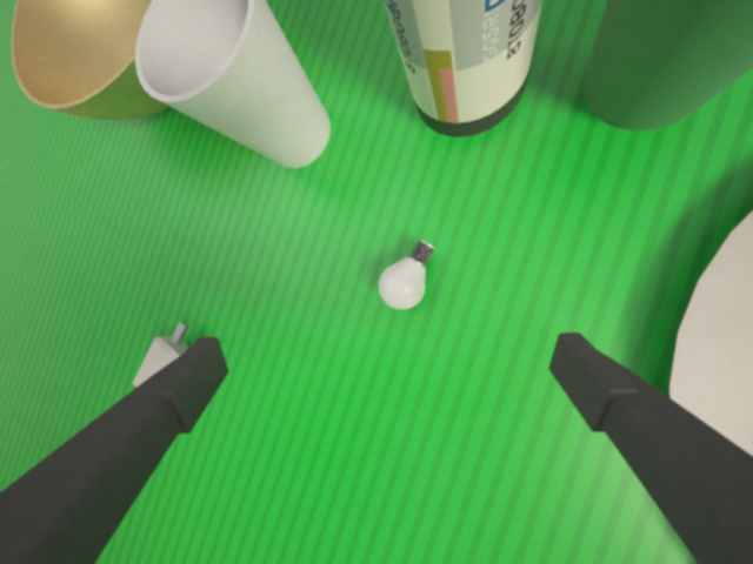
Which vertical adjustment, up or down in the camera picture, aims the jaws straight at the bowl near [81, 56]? Up, toward the bowl near [81, 56].
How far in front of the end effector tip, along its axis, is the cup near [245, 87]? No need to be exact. Roughly 8 cm.
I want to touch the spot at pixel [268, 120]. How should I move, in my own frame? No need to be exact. It's 6 cm left, 7 cm up and 10 cm forward.
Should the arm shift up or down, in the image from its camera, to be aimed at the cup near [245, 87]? I'd say up.
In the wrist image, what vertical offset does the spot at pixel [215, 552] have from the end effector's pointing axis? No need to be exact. That's 19 cm down, gripper frame.
